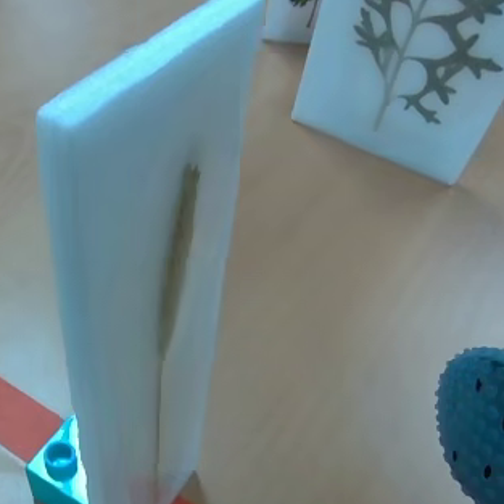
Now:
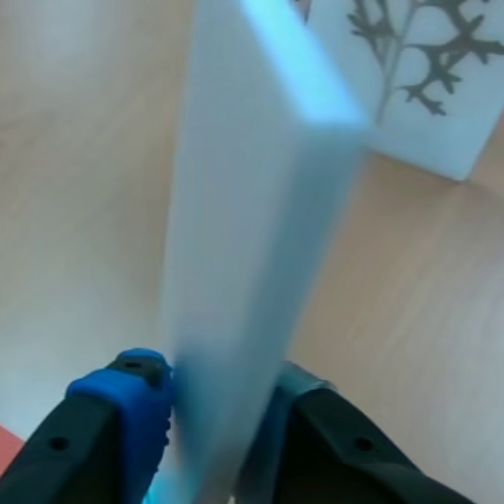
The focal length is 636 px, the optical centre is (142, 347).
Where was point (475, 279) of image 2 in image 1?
[462, 276]
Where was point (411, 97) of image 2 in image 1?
[408, 105]
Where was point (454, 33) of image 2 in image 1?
[452, 48]
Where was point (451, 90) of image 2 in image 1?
[446, 101]
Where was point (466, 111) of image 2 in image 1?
[458, 121]
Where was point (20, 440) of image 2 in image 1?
[49, 411]
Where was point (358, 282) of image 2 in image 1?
[356, 276]
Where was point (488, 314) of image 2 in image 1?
[473, 309]
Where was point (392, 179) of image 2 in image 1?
[388, 181]
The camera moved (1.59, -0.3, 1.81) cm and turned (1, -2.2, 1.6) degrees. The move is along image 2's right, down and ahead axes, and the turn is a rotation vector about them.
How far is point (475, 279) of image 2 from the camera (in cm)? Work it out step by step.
In image 1: (462, 276)
Lens distortion: small
Corrected for the turn = (462, 276) rotated by (-1, 2.2, -1.6) degrees = (491, 276)
Parallax in x = 491 - 475 = 16 px
Pixels from centre = 491 - 142 = 349 px
Depth = (focal length × move right - pixels from centre × move ahead) / parallax = (636 × 1.59 - 349 × 1.81) / 16 = (1011.24 - 631.69) / 16 = 379.55 / 16 = 23.7 cm
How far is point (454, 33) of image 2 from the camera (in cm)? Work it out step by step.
In image 1: (452, 48)
Lens distortion: too large to triangulate
Depth ≈ 24.7 cm
